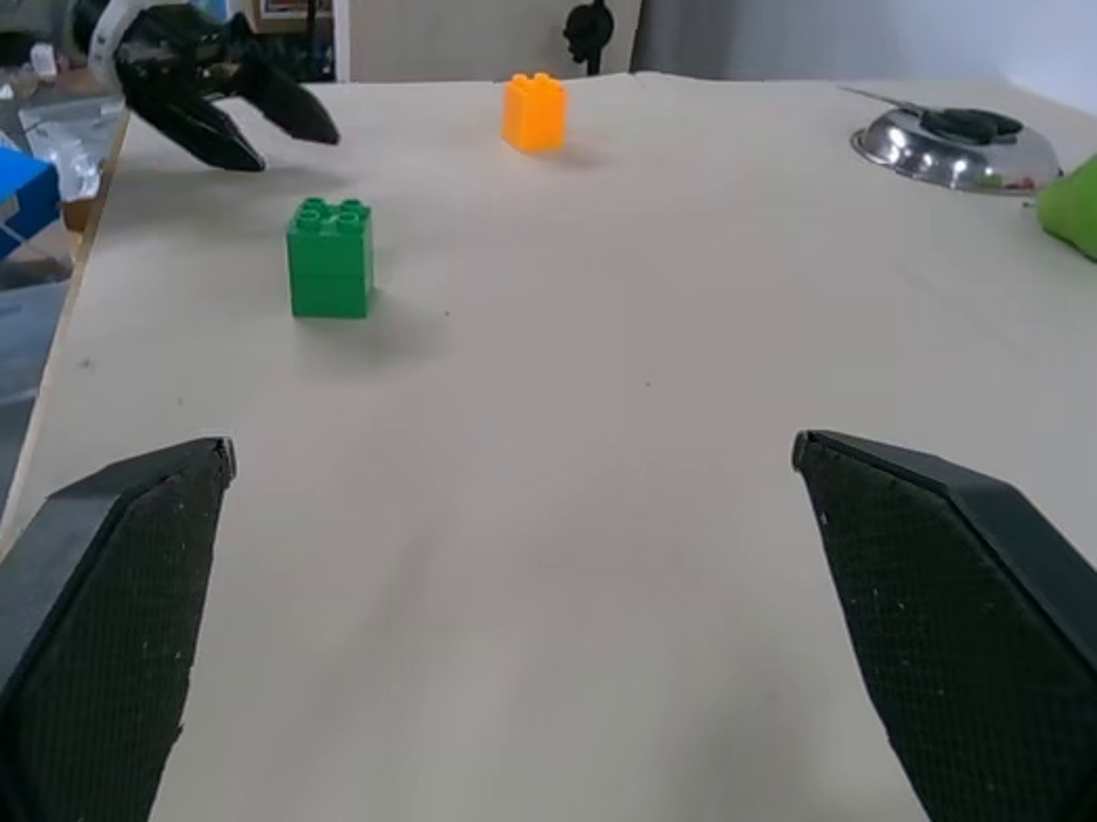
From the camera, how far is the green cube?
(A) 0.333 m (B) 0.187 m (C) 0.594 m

(A) 0.333 m

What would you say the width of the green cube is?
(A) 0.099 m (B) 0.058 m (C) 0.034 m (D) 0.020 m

(C) 0.034 m

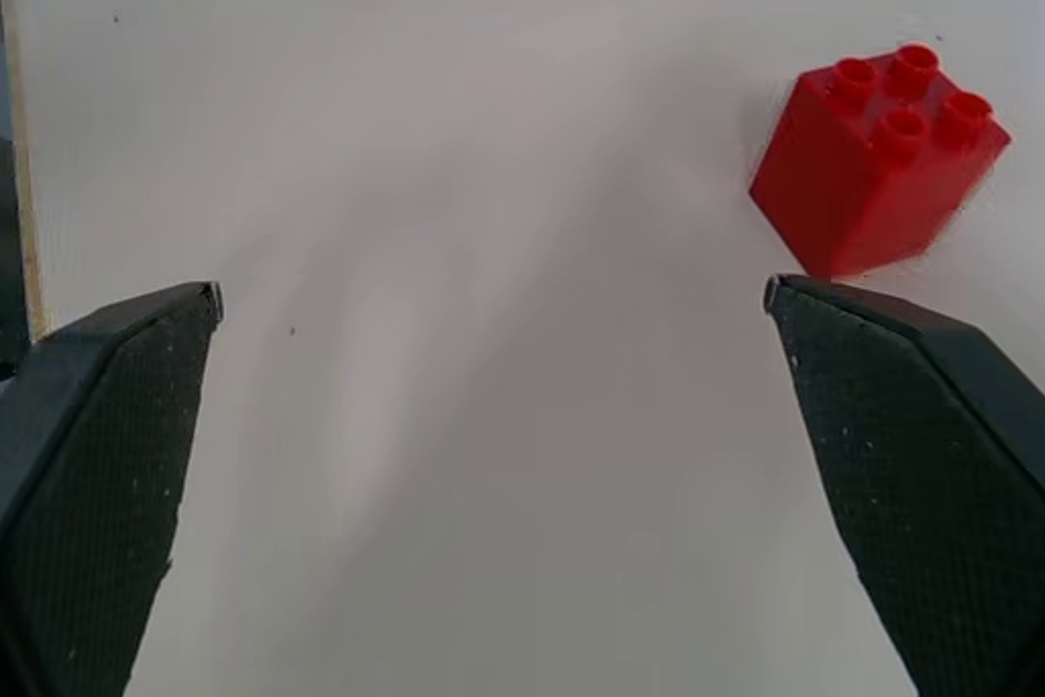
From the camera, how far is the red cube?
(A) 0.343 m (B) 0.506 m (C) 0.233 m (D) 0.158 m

(D) 0.158 m

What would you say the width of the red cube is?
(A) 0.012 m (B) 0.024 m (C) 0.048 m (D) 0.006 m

(C) 0.048 m

